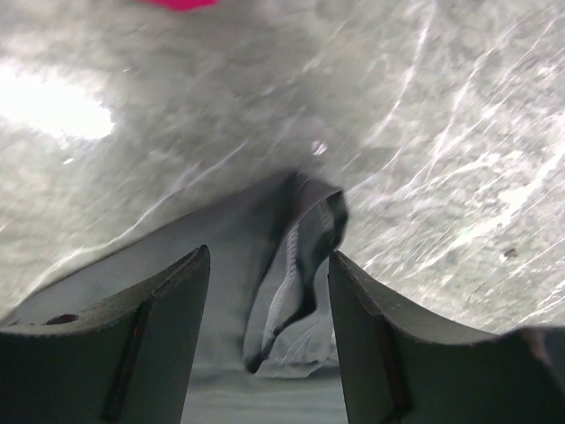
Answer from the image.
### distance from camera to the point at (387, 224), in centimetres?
19.9

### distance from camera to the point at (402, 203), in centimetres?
19.3

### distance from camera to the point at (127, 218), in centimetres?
15.4

